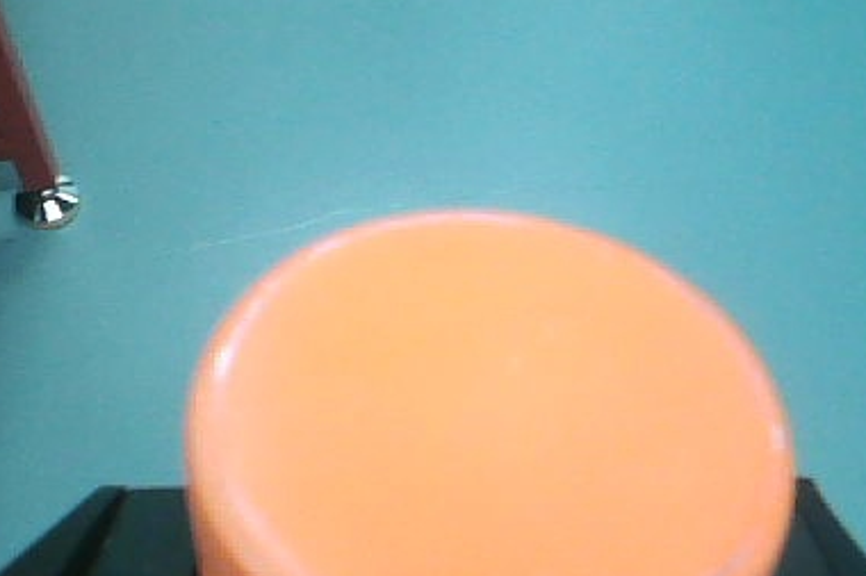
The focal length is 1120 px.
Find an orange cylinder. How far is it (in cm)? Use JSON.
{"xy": [486, 424], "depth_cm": 9.7}
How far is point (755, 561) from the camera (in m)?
0.091
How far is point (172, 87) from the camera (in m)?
1.541
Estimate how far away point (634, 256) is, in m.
0.110
